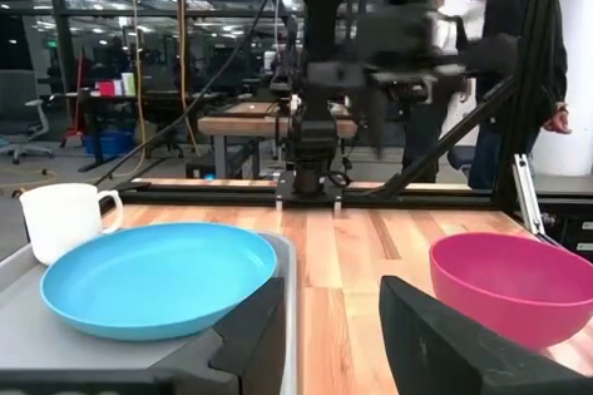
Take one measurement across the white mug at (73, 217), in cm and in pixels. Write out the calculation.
True size ≈ 8.6 cm
Edges: (56, 184), (85, 241)
Apparent size = √((85 − 56)² + (241 − 184)²) = 64 px
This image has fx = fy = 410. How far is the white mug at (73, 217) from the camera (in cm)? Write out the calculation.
Depth = focal length × true size ÷ apparent size = 410 × 8.6 ÷ 64 = 55.1 cm
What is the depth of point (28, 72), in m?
4.104
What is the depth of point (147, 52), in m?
4.177
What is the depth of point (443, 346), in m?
0.070
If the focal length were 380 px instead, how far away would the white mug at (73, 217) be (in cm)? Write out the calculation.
Depth = focal length × true size ÷ apparent size = 380 × 8.6 ÷ 64 = 51.1 cm
